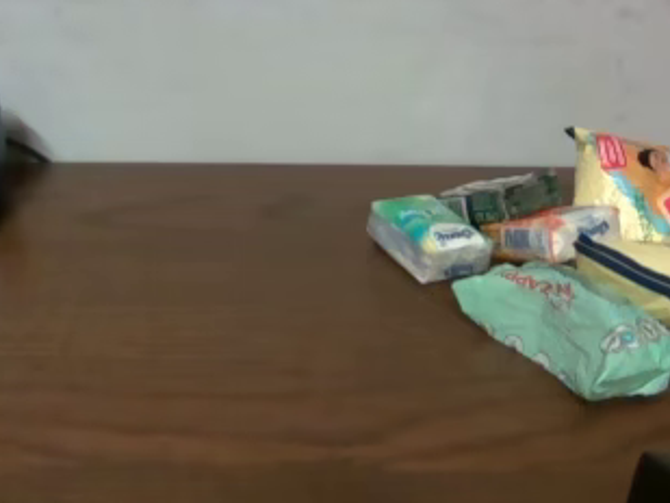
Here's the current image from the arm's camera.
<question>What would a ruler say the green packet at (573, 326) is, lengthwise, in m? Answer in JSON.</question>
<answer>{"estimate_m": 0.104}</answer>
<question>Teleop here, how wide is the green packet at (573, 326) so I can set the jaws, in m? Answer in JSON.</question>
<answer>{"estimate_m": 0.049}</answer>
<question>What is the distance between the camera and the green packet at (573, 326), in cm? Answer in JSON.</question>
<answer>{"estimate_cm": 35.6}</answer>
